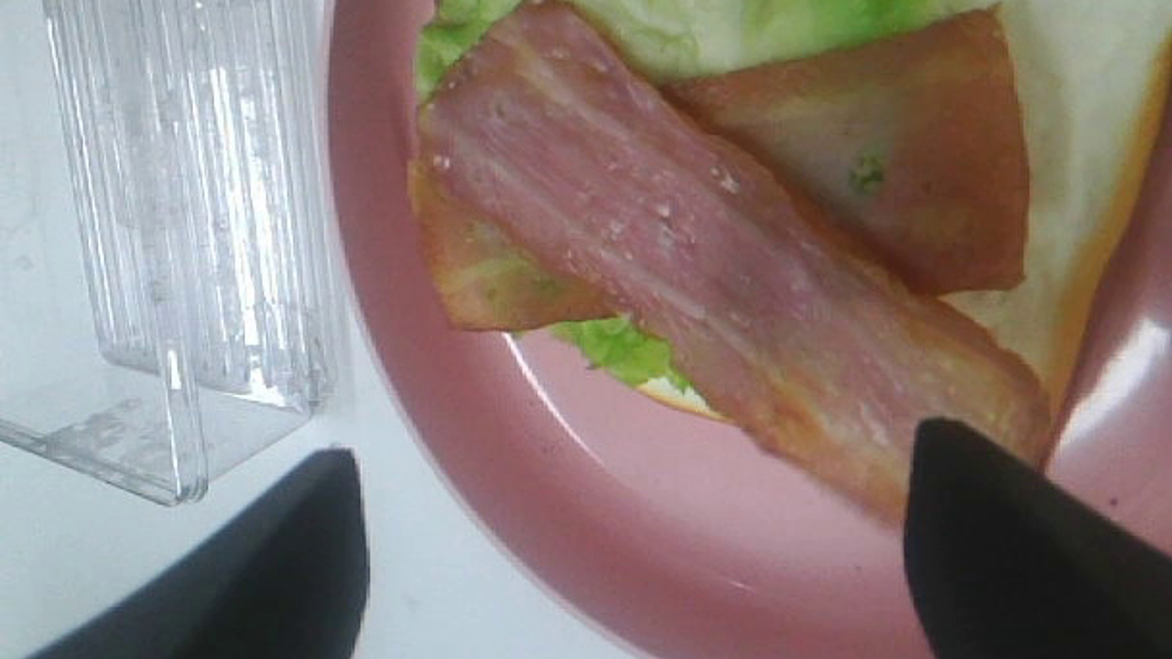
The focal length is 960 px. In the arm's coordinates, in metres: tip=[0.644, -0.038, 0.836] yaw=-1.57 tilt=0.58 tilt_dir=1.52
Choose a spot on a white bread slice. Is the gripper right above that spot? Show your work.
White bread slice: at (1080, 41)
Going straight down, the gripper lands at: (803, 337)
Offset right in the image ~ 0.034 m
Offset up in the image ~ 0.052 m
Image right, in the arm's axes = (cos(yaw), sin(yaw)) = (cos(-1.57), sin(-1.57)) = (0.001, -1.000)
Image up, in the arm's axes = (-sin(yaw), cos(yaw)) = (1.000, 0.001)
Move = offset right * image right + offset up * image up = 0.034 * (0.001, -1.000) + 0.052 * (1.000, 0.001) = (0.052, -0.034) m
Goal = tip + move = (0.644, -0.038) + (0.052, -0.034) = (0.696, -0.072) m
Distance to move = sqrt(0.052**2 + (-0.034)**2) = 0.062 m
Lined up (within 0.02 m)? 0.062 >= 0.02, so no
